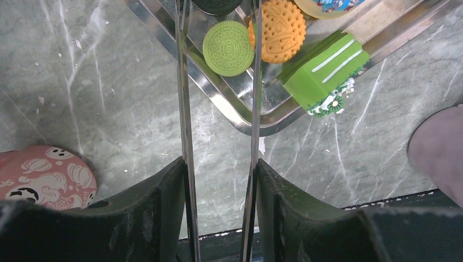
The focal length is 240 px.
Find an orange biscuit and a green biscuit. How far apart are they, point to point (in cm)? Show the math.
Orange biscuit: pixel (284, 30), depth ≈ 18.6 cm
Green biscuit: pixel (228, 48), depth ≈ 19.5 cm
Gap in the image plane ≈ 4.6 cm
Depth gap = 19.5 - 18.6 = 0.9 cm
Straight-line distance = √(gap in the image plane² + depth gap²) = √(4.6² + 0.9²) = 4.7 cm
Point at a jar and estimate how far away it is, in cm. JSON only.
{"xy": [46, 177], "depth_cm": 20.0}
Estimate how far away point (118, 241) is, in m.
0.056
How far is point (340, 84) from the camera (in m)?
0.181
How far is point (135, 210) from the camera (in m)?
0.067
